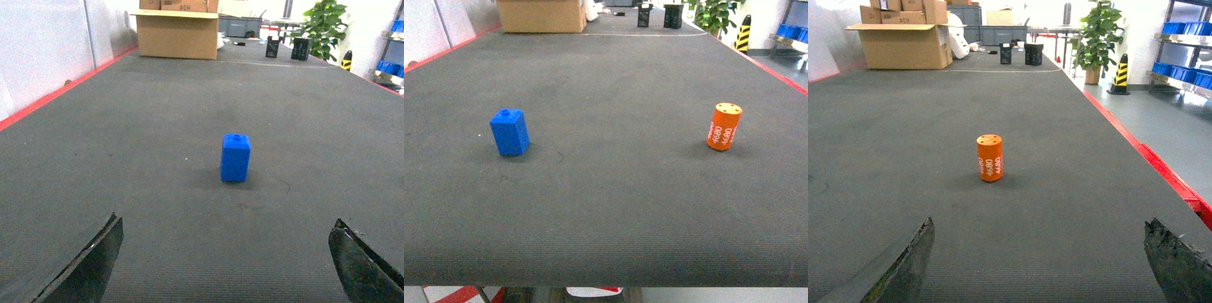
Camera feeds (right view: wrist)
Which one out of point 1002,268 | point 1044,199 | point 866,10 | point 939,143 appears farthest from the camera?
point 866,10

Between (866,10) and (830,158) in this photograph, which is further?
(866,10)

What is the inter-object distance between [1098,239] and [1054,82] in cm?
99.0

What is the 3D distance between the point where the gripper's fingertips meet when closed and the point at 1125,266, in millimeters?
276

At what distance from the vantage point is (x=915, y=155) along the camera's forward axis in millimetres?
560

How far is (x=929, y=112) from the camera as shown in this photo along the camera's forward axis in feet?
2.707

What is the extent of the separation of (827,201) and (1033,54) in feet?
4.899

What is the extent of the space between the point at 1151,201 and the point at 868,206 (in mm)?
465

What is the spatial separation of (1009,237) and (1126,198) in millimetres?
217

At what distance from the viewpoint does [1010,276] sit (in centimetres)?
30.6

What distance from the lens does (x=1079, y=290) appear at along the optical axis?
29.0cm

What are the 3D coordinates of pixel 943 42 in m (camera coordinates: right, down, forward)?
(-0.426, -0.701, 1.534)

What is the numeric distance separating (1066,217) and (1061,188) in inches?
2.99

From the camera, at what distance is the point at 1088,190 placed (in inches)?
17.65

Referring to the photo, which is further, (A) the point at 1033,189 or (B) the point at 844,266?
(A) the point at 1033,189

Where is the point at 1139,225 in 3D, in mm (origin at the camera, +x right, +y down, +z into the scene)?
(187, 101, 374)

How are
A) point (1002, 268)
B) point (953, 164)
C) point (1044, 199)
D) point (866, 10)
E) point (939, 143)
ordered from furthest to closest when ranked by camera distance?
point (866, 10) > point (939, 143) > point (953, 164) > point (1044, 199) > point (1002, 268)

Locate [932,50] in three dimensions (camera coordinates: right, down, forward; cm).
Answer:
(-46.8, -61.9, 146.1)

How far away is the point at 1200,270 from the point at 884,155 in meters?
0.599

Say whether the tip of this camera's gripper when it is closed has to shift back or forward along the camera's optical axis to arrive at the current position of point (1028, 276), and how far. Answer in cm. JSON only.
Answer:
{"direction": "forward", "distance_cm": 20.4}

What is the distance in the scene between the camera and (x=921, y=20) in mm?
1426

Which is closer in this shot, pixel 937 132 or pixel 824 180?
pixel 824 180

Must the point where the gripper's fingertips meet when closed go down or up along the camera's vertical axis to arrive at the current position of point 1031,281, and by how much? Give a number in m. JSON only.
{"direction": "down", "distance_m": 0.125}

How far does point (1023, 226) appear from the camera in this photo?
1.217ft

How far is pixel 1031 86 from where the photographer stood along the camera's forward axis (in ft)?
3.732

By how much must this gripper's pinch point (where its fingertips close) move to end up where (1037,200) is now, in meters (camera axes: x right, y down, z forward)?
(0.031, 0.050, 0.319)

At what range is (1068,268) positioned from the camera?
31.2 centimetres
